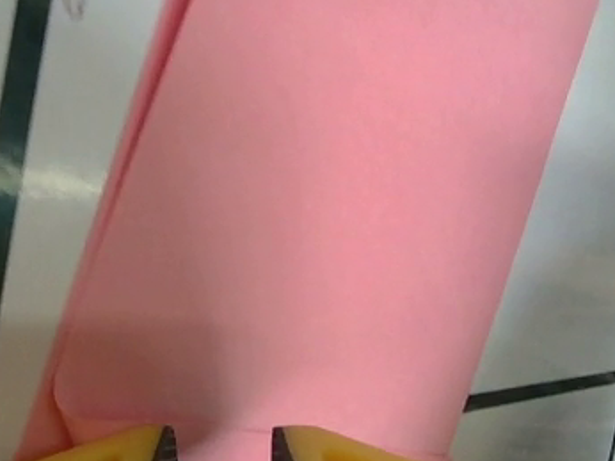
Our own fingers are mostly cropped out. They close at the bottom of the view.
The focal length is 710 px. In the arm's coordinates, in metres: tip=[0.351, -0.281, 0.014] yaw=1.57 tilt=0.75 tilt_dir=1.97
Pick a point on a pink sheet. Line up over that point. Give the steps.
Pink sheet: pixel (375, 22)
Spot straight below the gripper: (192, 437)
Gap right in the image ≈ 0.035 m
Gap up in the image ≈ 0.057 m
Image right, in the arm's axes = (cos(yaw), sin(yaw)) = (cos(1.57), sin(1.57)) = (0.001, 1.000)
Image up, in the arm's axes = (-sin(yaw), cos(yaw)) = (-1.000, 0.001)
Move = gap right × image right + gap up × image up = 0.035 × (0.001, 1.000) + 0.057 × (-1.000, 0.001) = (-0.057, 0.035) m
Target = tip + move = (0.351, -0.281) + (-0.057, 0.035) = (0.294, -0.246) m
Distance to move = √((-0.057)² + 0.035²) = 0.067 m
Lined up before moving (within 0.02 m)? 0.067 ≥ 0.02, so no
